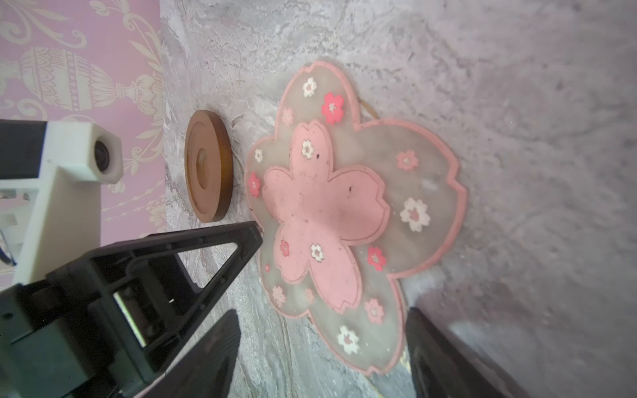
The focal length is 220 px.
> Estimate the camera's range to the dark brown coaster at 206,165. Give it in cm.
23.5cm
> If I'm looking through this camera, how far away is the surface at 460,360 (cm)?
6.6cm
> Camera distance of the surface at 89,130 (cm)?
12.8cm
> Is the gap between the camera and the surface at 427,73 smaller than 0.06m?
no
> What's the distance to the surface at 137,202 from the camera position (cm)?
43.7cm
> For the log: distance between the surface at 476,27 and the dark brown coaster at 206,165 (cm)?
23.6cm
